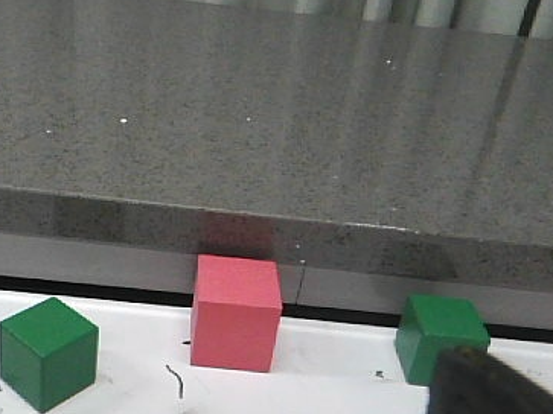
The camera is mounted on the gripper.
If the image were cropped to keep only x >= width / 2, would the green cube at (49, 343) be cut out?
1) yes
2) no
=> 1)
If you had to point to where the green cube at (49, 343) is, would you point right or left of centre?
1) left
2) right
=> 1)
